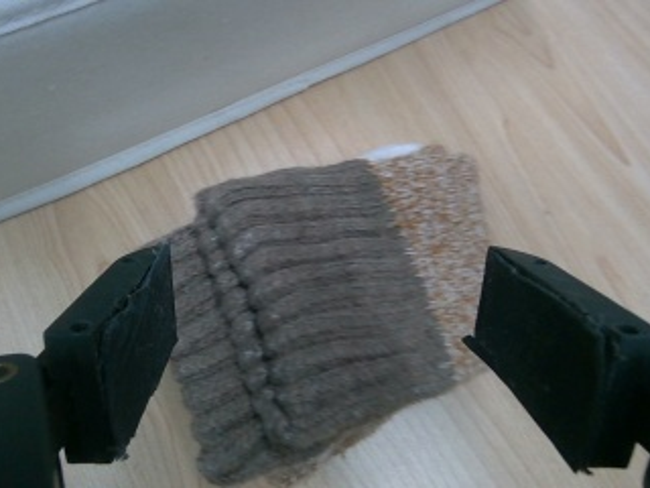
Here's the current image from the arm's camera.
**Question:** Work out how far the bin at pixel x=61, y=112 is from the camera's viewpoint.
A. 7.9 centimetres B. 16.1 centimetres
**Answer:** B. 16.1 centimetres

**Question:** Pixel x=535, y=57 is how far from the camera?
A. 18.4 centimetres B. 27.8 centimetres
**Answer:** B. 27.8 centimetres

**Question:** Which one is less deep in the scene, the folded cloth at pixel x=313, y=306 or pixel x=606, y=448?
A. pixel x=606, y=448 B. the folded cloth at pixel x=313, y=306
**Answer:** A. pixel x=606, y=448

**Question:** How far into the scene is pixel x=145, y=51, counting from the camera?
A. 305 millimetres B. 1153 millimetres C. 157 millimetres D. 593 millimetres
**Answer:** C. 157 millimetres

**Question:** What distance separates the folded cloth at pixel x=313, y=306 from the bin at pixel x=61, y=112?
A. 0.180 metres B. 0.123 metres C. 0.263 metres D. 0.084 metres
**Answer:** B. 0.123 metres

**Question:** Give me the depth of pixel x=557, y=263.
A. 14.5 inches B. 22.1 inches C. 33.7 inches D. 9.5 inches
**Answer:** D. 9.5 inches

